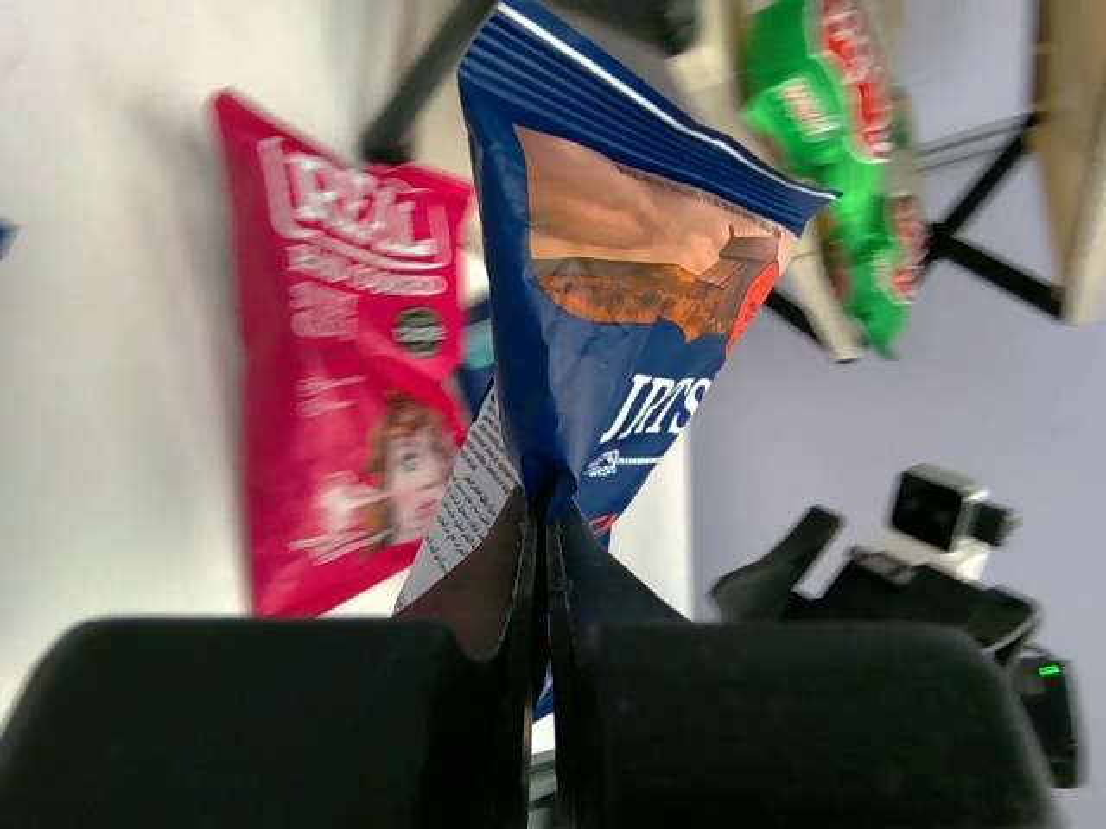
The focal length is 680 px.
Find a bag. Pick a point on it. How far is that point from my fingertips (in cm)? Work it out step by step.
Where the fingertips would meet: pixel (546, 508), depth ≈ 14.9 cm
Bag: pixel (348, 249), depth ≈ 35.7 cm
Forward = object depth - fingertip depth = 35.7 - 14.9 = 20.8 cm
Right of the fingertips ≈ -10.8 cm
Down from the fingertips ≈ -11.0 cm
Total distance = √(forward² + right² + down²) = √(20.8² + (-10.8)² + (-11.0)²) = 25.9 cm
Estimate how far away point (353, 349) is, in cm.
35.8
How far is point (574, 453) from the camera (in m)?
0.12
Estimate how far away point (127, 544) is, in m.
0.29
